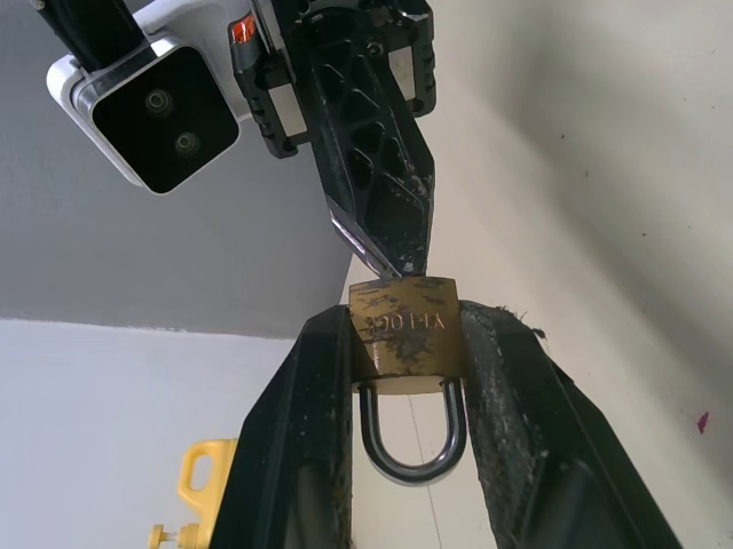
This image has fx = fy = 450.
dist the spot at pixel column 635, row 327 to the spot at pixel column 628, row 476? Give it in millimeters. Approximately 116 mm
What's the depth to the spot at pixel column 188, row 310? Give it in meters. Approximately 0.808 m
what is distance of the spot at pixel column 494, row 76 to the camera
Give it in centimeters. Approximately 27.6 cm
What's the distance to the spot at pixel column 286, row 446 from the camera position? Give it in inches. Approximately 2.4 in
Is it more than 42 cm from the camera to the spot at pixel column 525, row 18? No
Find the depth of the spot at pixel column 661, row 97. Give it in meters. Approximately 0.153 m
